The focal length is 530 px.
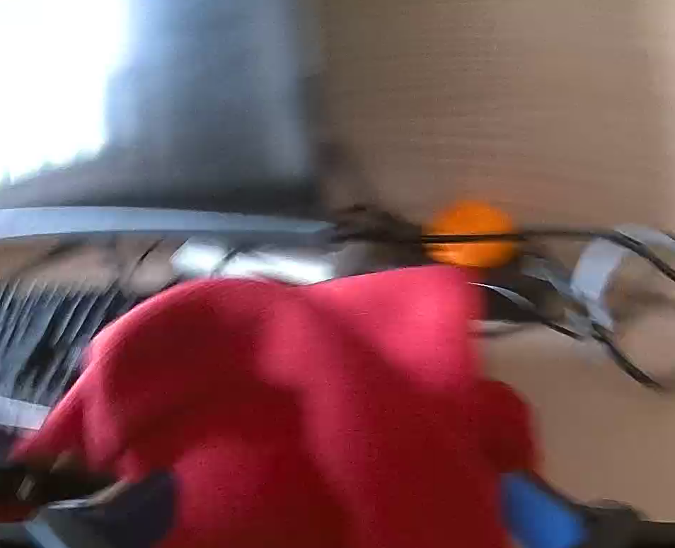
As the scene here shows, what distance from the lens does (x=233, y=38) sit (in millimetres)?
318

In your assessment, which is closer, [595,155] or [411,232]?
[595,155]

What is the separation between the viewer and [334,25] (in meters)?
0.382

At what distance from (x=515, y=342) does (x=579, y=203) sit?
115 mm

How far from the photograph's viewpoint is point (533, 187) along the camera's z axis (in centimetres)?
37.4

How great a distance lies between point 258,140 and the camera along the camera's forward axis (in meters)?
0.343

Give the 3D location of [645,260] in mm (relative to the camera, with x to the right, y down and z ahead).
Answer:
(232, -18, 349)

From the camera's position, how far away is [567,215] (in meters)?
0.370

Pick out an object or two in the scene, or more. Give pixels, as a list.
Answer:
- garment (303, 382)

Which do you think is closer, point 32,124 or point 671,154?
point 671,154

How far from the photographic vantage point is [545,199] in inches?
14.66

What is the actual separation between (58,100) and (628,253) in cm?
46.4

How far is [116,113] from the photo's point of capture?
363mm

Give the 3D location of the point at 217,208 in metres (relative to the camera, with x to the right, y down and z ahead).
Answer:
(-0.086, -0.049, 0.374)

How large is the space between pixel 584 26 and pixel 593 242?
16.2cm

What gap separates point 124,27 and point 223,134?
11.6 cm

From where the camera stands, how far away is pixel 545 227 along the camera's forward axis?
384mm
